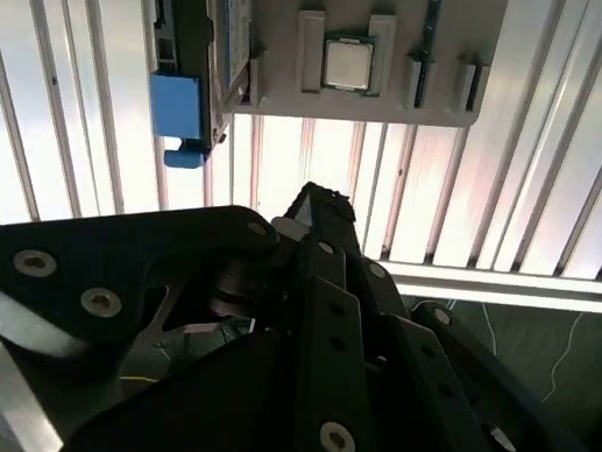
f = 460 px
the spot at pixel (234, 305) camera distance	10.9 centimetres
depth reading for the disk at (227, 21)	21.8 centimetres
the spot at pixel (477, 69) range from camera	31.3 centimetres
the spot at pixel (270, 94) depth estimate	34.4 centimetres
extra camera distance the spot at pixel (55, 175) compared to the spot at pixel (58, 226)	31.2 centimetres
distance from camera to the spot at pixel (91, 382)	7.0 centimetres
